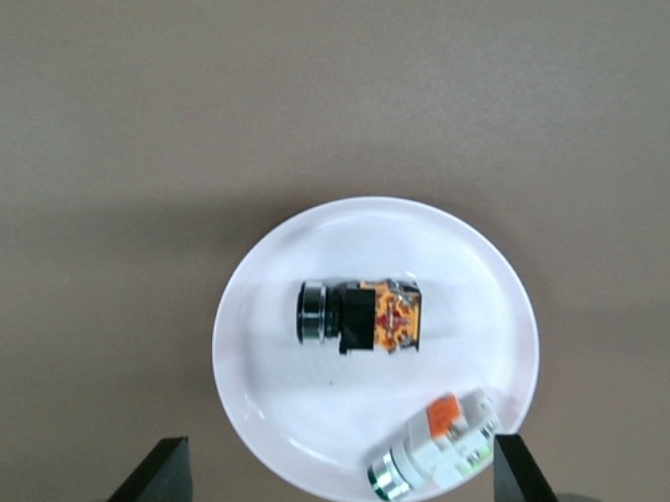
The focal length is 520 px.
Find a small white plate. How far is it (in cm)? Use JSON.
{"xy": [278, 375], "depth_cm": 31.1}
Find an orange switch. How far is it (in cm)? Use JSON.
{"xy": [355, 317], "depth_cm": 27.5}
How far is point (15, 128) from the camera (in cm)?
28.8
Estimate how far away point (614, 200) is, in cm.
28.9
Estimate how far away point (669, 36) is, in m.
0.27
